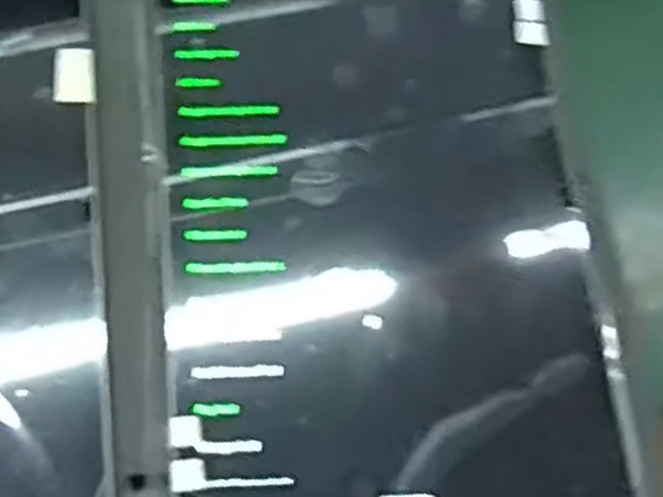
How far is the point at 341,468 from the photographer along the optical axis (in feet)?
1.12

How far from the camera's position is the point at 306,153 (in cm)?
37.0

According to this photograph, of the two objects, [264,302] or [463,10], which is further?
[463,10]

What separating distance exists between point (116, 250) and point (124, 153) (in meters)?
0.04

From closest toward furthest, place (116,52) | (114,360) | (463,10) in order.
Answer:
1. (114,360)
2. (116,52)
3. (463,10)

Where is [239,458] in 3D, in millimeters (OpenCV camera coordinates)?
(-36, 75, 332)

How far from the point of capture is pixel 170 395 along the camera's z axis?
333 mm

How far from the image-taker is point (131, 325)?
1.103 feet

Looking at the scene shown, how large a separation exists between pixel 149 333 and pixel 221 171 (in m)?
0.07

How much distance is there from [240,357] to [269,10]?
0.498ft

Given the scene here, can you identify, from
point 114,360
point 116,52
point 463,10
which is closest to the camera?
point 114,360

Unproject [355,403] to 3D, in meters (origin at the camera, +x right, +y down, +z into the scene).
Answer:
(0.005, 0.056, 0.348)

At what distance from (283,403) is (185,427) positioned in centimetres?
3.8

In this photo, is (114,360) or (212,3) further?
(212,3)

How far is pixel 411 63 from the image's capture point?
15.32 inches

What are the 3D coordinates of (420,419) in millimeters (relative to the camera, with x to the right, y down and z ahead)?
(29, 62, 350)

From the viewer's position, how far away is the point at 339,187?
368mm

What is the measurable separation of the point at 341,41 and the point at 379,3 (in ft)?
0.09

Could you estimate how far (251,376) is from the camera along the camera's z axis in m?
0.34

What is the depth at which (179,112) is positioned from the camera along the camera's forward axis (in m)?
0.36

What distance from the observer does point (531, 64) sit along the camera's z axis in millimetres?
400

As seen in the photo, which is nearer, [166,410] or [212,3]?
[166,410]
